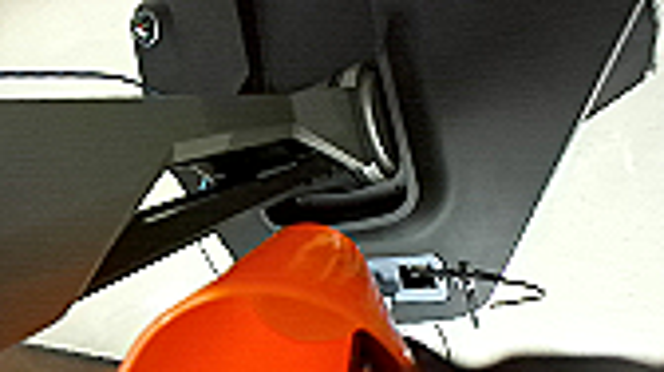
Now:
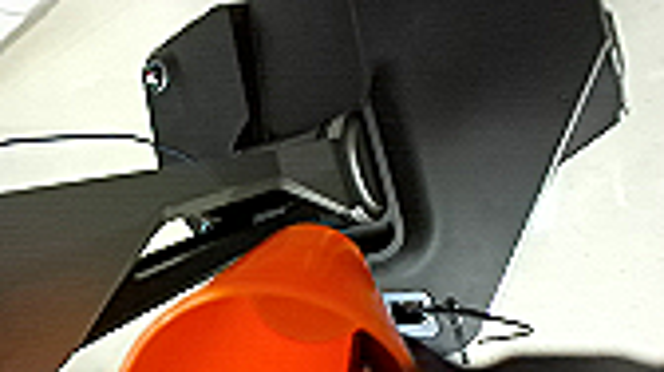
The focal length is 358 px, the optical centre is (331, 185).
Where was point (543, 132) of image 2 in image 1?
[572, 84]
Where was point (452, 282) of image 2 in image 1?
[466, 246]
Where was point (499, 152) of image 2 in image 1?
[523, 109]
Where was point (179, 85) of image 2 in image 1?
[172, 36]
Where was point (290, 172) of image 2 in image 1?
[303, 120]
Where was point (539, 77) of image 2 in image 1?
[571, 26]
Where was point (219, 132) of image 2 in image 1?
[216, 88]
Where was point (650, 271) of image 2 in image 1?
[651, 238]
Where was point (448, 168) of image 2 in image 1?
[467, 126]
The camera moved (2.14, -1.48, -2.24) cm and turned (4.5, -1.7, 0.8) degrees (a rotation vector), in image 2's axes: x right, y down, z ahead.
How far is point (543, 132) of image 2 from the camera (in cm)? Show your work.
Same point in image 1: (572, 84)
Lens distortion: small
With the camera's turn undone = (572, 84) rotated by (-4.5, 1.7, -0.8) degrees = (582, 109)
Shift in x = 582 - 543 = 39 px
Pixels from centre = 582 - 331 = 251 px
Depth = (focal length * move right - pixels from centre * move ahead) / shift = (358 * 2.14 - 251 * (-2.24)) / 39 = (766.12 - (-562.24)) / 39 = 1328.36 / 39 = 34.1 cm
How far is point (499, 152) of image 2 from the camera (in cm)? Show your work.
Same point in image 1: (523, 109)
Lens distortion: small
With the camera's turn undone = (523, 109) rotated by (-4.5, 1.7, -0.8) degrees = (533, 134)
Shift in x = 533 - 499 = 34 px
Pixels from centre = 533 - 331 = 202 px
Depth = (focal length * move right - pixels from centre * move ahead) / shift = (358 * 2.14 - 202 * (-2.24)) / 34 = (766.12 - (-452.48)) / 34 = 1218.6 / 34 = 35.8 cm
